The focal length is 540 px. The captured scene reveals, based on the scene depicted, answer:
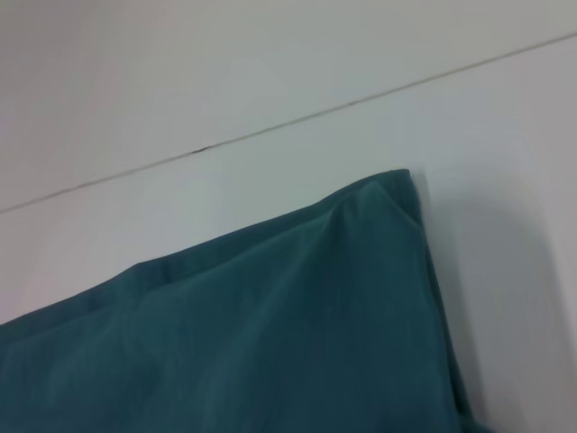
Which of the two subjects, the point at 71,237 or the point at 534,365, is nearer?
the point at 534,365

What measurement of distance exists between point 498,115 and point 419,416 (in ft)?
0.53

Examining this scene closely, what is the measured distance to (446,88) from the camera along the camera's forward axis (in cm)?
31.7

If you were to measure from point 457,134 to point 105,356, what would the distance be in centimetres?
23.5

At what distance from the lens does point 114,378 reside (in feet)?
1.01

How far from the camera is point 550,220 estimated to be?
25.0 cm

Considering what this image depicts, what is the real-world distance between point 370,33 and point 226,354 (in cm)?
23.2

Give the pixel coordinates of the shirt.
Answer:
[270,334]

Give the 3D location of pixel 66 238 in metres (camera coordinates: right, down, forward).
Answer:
(-0.170, 0.015, 0.412)

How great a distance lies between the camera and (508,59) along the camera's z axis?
30.8cm

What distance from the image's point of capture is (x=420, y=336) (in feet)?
0.78

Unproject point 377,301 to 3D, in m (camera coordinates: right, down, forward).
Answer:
(0.039, 0.039, 0.255)

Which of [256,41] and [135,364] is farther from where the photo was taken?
[256,41]

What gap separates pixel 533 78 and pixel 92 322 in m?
0.29

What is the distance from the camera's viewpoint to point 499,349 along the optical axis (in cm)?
23.2

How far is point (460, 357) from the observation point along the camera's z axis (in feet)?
0.78

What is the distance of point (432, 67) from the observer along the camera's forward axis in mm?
331

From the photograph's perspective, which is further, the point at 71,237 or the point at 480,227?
the point at 71,237
